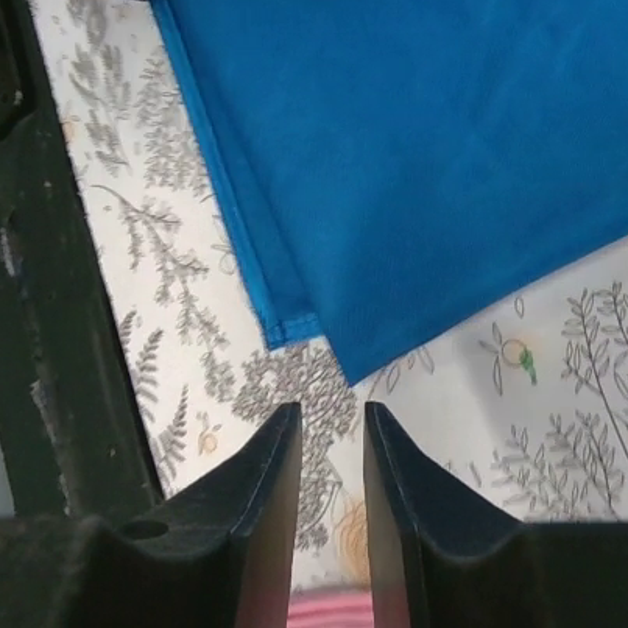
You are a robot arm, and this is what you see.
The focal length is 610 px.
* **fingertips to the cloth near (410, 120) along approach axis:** 104 millimeters
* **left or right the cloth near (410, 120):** right
